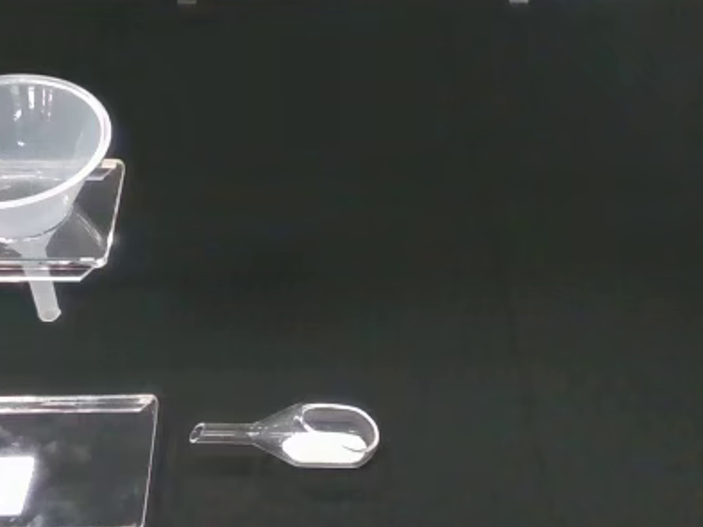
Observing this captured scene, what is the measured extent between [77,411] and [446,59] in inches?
18.67

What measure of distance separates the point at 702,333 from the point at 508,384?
0.137 m

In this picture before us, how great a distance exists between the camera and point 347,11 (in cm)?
100.7

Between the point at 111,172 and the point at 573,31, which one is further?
the point at 573,31

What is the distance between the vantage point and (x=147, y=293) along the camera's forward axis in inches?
28.15

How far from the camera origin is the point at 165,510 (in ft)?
1.933

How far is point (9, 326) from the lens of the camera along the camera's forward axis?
688 mm

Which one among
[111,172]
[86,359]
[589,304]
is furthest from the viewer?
[589,304]

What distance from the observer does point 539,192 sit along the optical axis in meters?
0.811

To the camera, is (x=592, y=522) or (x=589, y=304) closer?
(x=592, y=522)

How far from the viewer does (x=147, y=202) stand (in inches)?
30.98

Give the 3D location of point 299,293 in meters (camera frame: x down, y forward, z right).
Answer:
(0.020, 0.720, -0.034)

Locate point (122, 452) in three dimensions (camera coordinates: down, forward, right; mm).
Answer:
(107, 616, -129)

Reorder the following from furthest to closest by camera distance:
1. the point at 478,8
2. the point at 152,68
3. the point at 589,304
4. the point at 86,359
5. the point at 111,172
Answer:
the point at 478,8, the point at 152,68, the point at 589,304, the point at 86,359, the point at 111,172

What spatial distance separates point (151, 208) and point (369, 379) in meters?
0.224

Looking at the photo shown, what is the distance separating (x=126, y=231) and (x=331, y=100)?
0.735ft

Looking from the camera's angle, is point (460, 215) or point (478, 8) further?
point (478, 8)

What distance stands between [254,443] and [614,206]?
33.9cm

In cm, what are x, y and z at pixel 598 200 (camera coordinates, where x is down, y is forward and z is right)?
(-4.6, 80.6, 18.1)

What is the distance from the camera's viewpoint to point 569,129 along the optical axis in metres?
0.874

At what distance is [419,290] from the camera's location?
72.5 cm

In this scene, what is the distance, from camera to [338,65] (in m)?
0.937

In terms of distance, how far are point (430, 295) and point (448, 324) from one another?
2.8 centimetres
